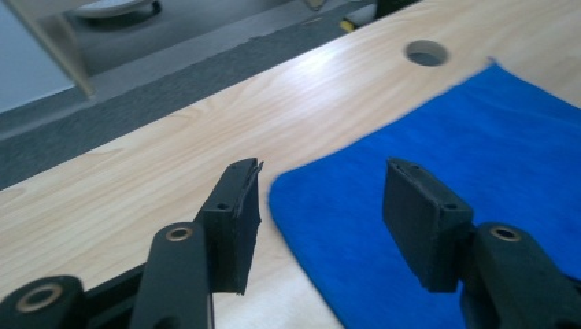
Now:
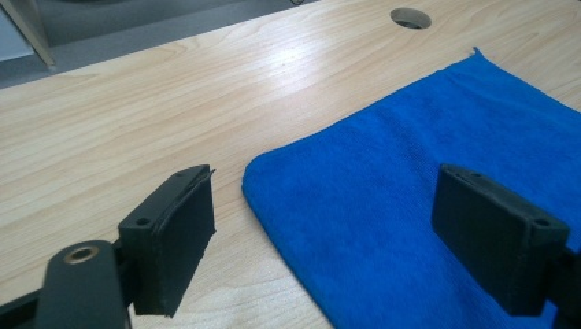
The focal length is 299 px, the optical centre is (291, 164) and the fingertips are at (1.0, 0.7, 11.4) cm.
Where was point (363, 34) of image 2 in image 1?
[376, 80]
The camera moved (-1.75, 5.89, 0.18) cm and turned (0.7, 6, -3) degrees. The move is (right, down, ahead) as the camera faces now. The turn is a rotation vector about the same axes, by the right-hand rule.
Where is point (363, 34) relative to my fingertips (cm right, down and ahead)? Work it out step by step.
Match in image 1: (376, 80)
Lens distortion: small
With the camera's turn undone = (376, 80) rotated by (-0.7, -6, 3) degrees = (347, 90)
Shift in y = 90 - 34 = 56 px
Pixels from centre = 90 - 164 = -74 px
Depth = (focal length * move down - pixels from centre * move ahead) / shift = (299 * 5.89 - (-74) * 0.18) / 56 = (1761.11 - (-13.32)) / 56 = 1774.43 / 56 = 31.7 cm
Right of the camera: about 7.8 cm
Down from the camera: about -13.8 cm
From the fingertips = (right, down, depth) - fingertips = (7.8, -13.8, 31.7) - (1.0, 0.7, 11.4) = (6.8, -14.5, 20.3) cm
Would the fingertips close on that exact spot? no
